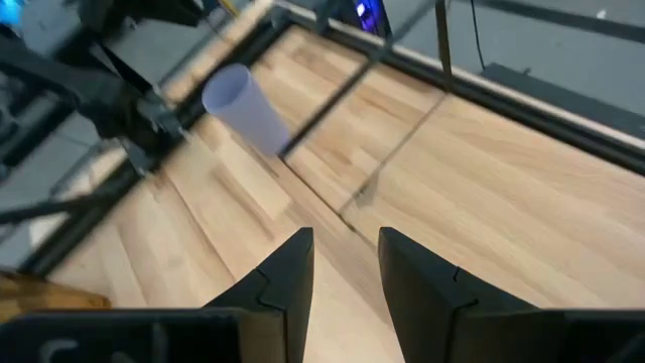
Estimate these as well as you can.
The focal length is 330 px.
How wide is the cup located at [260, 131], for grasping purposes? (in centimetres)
6.3 centimetres
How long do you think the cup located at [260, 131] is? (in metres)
0.142 metres
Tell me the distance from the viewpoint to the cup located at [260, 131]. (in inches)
18.8 inches
